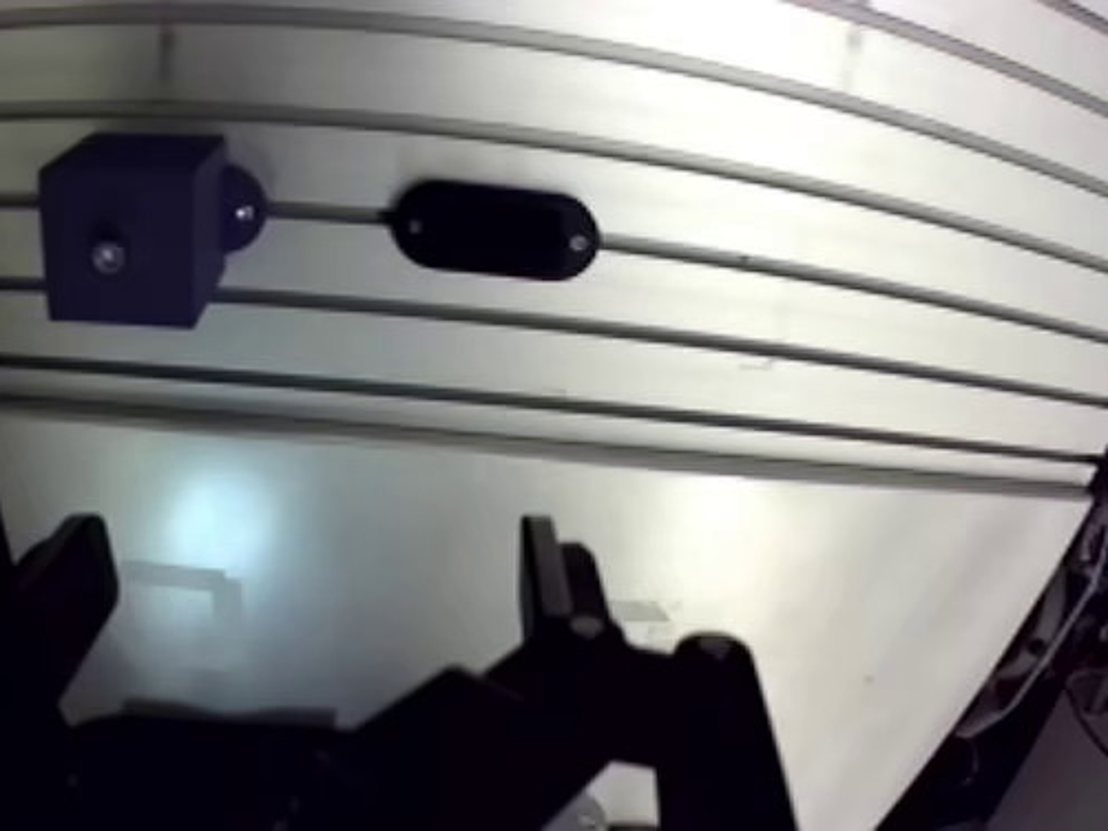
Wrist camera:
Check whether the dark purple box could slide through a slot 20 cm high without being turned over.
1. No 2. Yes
2.
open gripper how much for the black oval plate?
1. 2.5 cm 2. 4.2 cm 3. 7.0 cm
2.
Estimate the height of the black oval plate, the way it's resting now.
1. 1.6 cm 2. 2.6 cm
1.
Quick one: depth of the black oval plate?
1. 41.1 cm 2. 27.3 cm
1.
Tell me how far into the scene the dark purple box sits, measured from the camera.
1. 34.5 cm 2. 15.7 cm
1.
